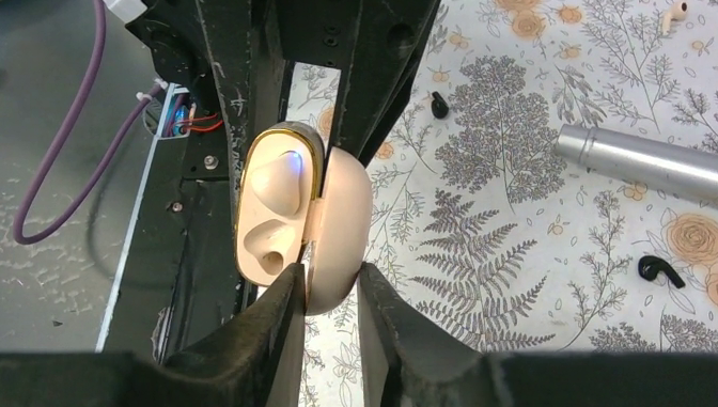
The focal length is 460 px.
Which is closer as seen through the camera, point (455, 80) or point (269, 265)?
point (269, 265)

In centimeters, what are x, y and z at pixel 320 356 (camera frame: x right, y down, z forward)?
(-3.1, 12.0, 35.8)

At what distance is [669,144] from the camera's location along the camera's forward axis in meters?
0.35

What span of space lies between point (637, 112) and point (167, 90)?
1.529 feet

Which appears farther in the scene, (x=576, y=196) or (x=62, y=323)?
(x=62, y=323)

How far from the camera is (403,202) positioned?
0.40 m

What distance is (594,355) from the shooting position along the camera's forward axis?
0.03 meters

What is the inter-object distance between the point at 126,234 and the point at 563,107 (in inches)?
16.56

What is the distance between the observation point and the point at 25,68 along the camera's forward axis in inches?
22.93

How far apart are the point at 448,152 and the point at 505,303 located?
140 mm

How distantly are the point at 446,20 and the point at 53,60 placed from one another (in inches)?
19.41

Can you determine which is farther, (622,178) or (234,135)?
(622,178)

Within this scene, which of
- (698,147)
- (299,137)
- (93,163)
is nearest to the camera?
(299,137)

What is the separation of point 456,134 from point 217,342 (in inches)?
14.44

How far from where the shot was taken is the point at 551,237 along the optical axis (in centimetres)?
36.5

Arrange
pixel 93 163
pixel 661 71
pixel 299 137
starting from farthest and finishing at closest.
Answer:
pixel 93 163, pixel 661 71, pixel 299 137

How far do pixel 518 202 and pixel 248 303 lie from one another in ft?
0.79

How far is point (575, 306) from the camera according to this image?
1.118 feet

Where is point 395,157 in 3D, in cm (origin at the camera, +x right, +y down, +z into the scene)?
(3.2, -4.1, 42.1)

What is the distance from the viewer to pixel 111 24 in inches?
22.95

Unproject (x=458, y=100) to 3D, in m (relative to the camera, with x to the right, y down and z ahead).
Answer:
(0.091, -0.094, 0.434)

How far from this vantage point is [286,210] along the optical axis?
137 millimetres

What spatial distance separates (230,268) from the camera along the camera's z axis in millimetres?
403
